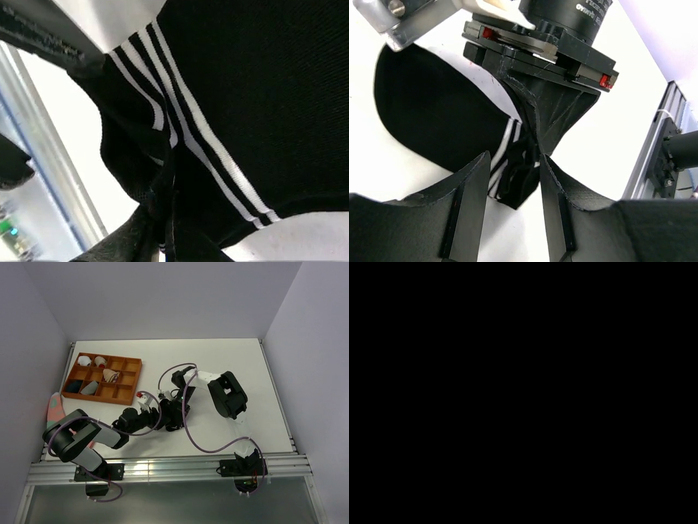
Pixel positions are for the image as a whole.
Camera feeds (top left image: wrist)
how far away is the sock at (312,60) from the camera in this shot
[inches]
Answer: About 3.4 inches
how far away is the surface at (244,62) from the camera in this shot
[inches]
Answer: About 4.0 inches
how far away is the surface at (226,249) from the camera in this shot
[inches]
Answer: About 6.2 inches
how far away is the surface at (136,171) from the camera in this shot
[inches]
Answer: About 5.7 inches
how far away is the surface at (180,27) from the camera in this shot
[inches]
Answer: About 4.5 inches
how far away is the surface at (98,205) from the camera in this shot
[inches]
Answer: About 10.5 inches
